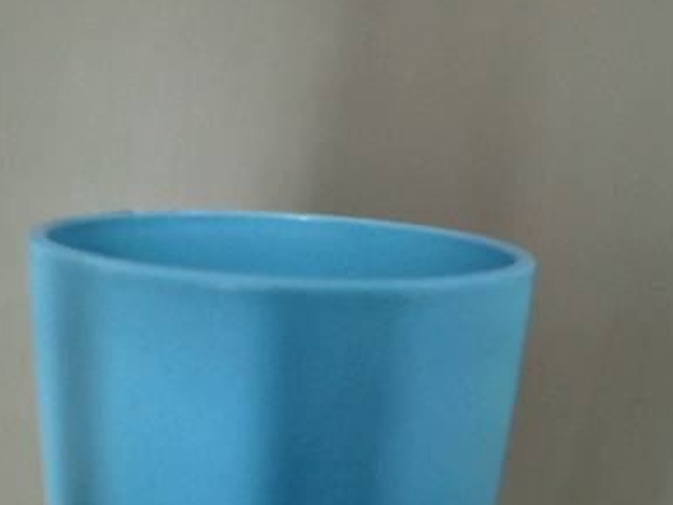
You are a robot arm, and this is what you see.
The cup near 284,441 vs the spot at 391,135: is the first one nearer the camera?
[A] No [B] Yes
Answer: B
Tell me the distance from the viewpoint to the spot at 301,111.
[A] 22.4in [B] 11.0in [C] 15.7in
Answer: C
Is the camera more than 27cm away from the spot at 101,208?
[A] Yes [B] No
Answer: A
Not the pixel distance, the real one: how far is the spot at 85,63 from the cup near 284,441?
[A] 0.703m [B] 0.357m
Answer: B
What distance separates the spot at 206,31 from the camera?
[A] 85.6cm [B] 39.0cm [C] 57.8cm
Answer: B
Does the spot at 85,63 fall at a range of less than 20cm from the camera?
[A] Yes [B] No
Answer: B
